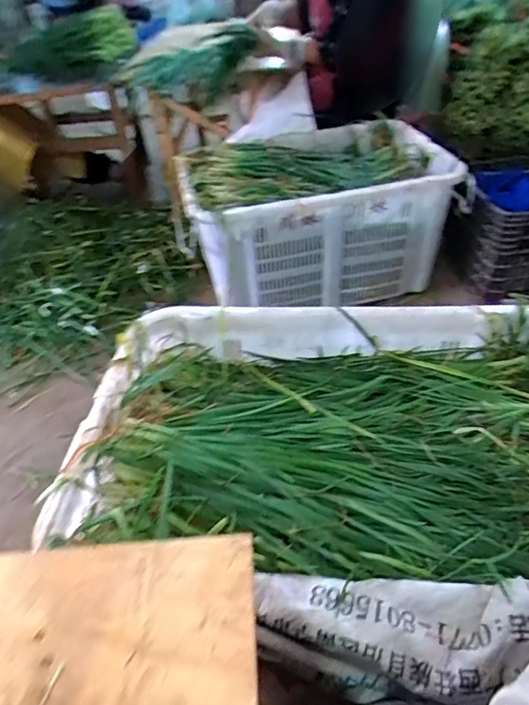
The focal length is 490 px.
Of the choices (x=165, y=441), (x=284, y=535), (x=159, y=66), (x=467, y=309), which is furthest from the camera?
(x=159, y=66)

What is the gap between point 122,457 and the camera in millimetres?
639

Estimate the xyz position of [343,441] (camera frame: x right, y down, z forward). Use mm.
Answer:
(105, 118, 651)

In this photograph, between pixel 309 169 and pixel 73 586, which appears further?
pixel 309 169

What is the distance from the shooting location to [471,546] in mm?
537

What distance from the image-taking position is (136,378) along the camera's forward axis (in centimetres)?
75.7

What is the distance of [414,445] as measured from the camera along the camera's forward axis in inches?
25.14

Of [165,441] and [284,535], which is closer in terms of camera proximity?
[284,535]

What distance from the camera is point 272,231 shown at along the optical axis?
1.13 m

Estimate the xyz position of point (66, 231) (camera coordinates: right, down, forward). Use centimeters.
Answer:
(-61.7, -37.8, 152.8)

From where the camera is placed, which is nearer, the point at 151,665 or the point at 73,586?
the point at 151,665

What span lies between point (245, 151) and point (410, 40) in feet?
1.52

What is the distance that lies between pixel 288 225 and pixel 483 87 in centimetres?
55.8

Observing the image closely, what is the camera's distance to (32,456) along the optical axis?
1.07 m

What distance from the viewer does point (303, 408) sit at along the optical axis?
2.298 feet

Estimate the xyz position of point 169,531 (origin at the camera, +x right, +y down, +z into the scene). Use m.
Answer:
(-0.114, 0.214, 0.587)

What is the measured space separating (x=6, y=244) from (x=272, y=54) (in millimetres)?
969

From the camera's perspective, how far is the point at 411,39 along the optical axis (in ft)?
3.77

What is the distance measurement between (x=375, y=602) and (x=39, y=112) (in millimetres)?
2064

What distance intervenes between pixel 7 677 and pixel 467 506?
19.42 inches

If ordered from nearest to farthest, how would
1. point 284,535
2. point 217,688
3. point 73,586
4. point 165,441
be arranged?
point 217,688 < point 73,586 < point 284,535 < point 165,441

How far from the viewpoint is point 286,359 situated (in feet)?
2.81

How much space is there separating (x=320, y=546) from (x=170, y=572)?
0.26 m
